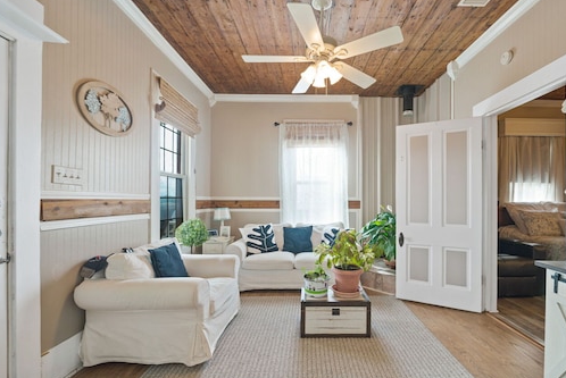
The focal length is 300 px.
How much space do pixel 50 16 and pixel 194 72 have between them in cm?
219

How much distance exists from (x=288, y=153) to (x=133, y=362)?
3413mm

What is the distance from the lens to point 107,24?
2.55 meters

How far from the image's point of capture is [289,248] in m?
4.24

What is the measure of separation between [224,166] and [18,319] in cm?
345

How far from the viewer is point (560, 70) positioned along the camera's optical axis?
1.94 metres

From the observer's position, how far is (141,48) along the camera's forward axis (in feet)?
9.97

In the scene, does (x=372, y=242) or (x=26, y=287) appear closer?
(x=26, y=287)

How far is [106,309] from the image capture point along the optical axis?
2158 millimetres

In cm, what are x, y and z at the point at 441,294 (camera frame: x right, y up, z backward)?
(173, -115, -305)

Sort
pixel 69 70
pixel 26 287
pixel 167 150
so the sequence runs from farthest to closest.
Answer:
pixel 167 150 → pixel 69 70 → pixel 26 287

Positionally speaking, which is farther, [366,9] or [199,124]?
[199,124]

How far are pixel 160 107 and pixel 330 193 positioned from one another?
8.79ft

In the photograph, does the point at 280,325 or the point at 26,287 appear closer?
the point at 26,287

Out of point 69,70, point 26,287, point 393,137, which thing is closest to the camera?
point 26,287

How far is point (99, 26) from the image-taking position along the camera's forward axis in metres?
2.46

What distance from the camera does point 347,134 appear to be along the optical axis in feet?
15.8

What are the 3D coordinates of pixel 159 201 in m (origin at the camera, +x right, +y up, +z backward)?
(-1.30, -0.14, -3.41)

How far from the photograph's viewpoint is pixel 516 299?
324 centimetres

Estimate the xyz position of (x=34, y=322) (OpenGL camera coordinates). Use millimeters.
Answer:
(-1430, -788, -1903)

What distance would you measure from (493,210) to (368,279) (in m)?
1.70

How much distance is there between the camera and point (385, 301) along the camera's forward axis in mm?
3312

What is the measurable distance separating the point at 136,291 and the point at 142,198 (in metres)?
1.16
